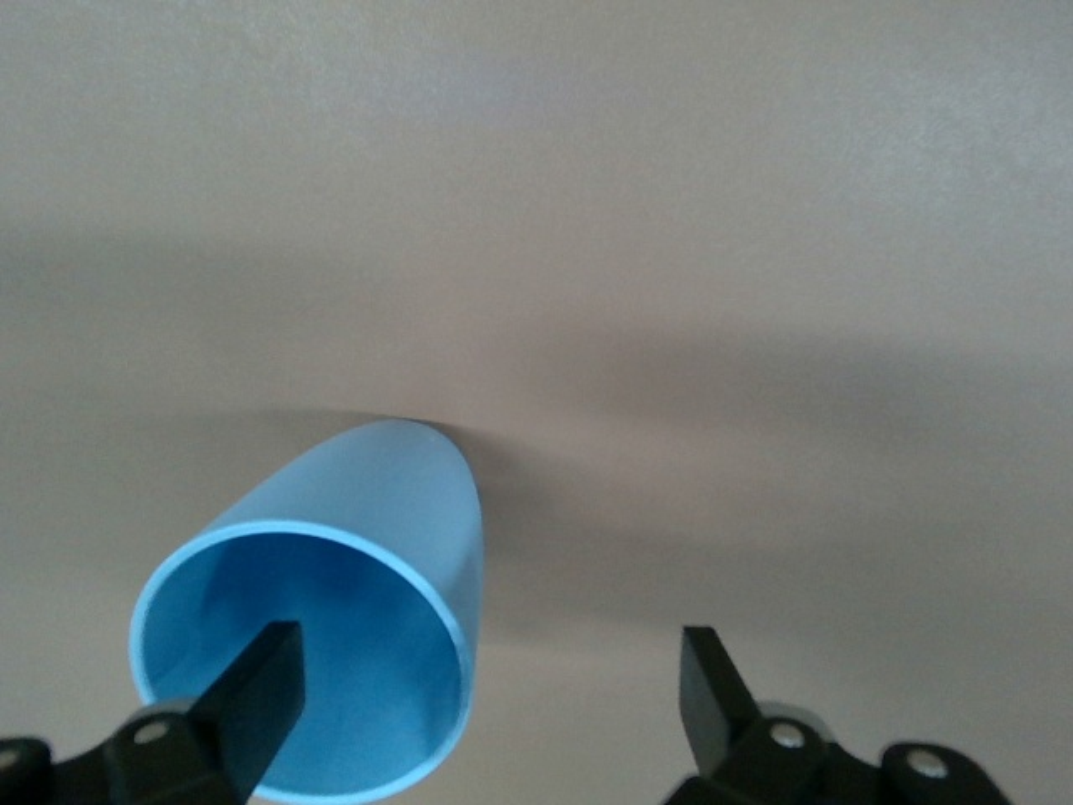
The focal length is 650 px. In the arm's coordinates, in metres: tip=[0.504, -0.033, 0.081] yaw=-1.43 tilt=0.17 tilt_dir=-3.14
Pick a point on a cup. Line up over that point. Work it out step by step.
Cup: at (386, 503)
Going straight down, the gripper lands at: (514, 499)
Gap right in the image ≈ -0.026 m
Gap up in the image ≈ 0.036 m
Image right, in the arm's axes = (cos(yaw), sin(yaw)) = (cos(-1.43), sin(-1.43)) = (0.140, -0.990)
Image up, in the arm's axes = (-sin(yaw), cos(yaw)) = (0.990, 0.140)
Move = gap right × image right + gap up × image up = -0.026 × (0.140, -0.990) + 0.036 × (0.990, 0.140) = (0.032, 0.031) m
Target = tip + move = (0.504, -0.033) + (0.032, 0.031) = (0.536, -0.002) m
Distance to move = √(0.032² + 0.031²) = 0.045 m
Lined up already (within 0.02 m)? 0.045 ≥ 0.02, so no
